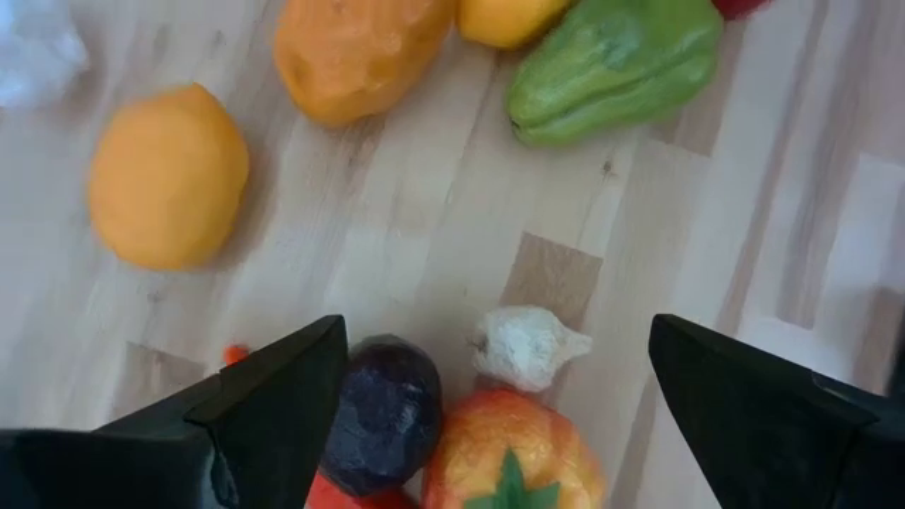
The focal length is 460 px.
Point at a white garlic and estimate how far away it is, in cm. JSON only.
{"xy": [526, 347], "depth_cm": 20.3}
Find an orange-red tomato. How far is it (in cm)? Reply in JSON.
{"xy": [511, 460], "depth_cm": 18.1}
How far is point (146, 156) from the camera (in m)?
0.178
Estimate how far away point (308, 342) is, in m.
0.089
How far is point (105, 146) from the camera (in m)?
0.179
